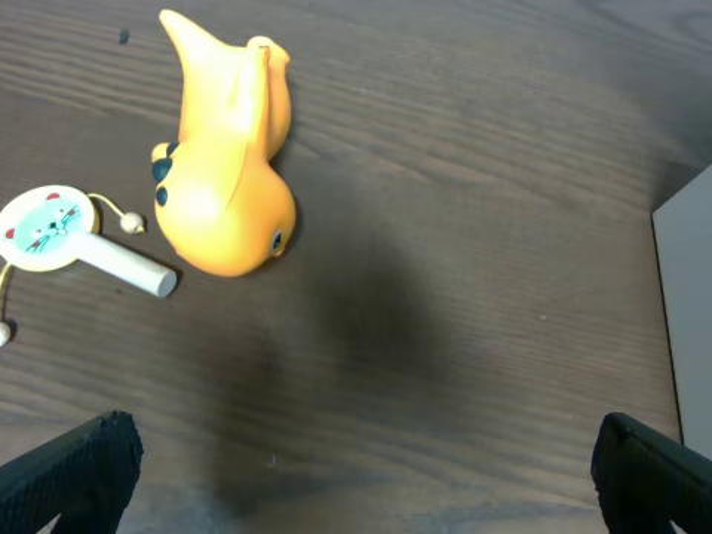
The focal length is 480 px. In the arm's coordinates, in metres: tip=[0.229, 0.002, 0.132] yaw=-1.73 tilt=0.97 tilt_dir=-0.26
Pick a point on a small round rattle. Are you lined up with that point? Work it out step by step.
Small round rattle: at (48, 223)
Where the gripper would land if lowered vertically: (309, 490)
Offset right in the picture ≈ -0.147 m
Offset up in the picture ≈ 0.125 m
Picture right, in the arm's axes = (cos(yaw), sin(yaw)) = (cos(-1.73), sin(-1.73)) = (-0.159, -0.987)
Picture up, in the arm's axes = (-sin(yaw), cos(yaw)) = (0.987, -0.159)
Move = offset right × picture right + offset up × picture up = -0.147 × (-0.159, -0.987) + 0.125 × (0.987, -0.159) = (0.147, 0.125) m
New position = tip + move = (0.229, 0.002) + (0.147, 0.125) = (0.376, 0.127) m
Length of the move = √(0.147² + 0.125²) = 0.193 m
Lined up (within 0.02 m)? 0.193 ≥ 0.02, so no
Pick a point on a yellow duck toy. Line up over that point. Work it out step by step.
Yellow duck toy: at (226, 212)
Where the gripper would land if lowered vertically: (309, 490)
Offset right in the picture ≈ -0.047 m
Offset up in the picture ≈ 0.108 m
Picture right, in the arm's axes = (cos(yaw), sin(yaw)) = (cos(-1.73), sin(-1.73)) = (-0.159, -0.987)
Picture up, in the arm's axes = (-sin(yaw), cos(yaw)) = (0.987, -0.159)
Move = offset right × picture right + offset up × picture up = -0.047 × (-0.159, -0.987) + 0.108 × (0.987, -0.159) = (0.114, 0.029) m
New position = tip + move = (0.229, 0.002) + (0.114, 0.029) = (0.343, 0.031) m
Length of the move = √(0.114² + 0.029²) = 0.118 m
Already lined up (within 0.02 m)? 0.118 ≥ 0.02, so no
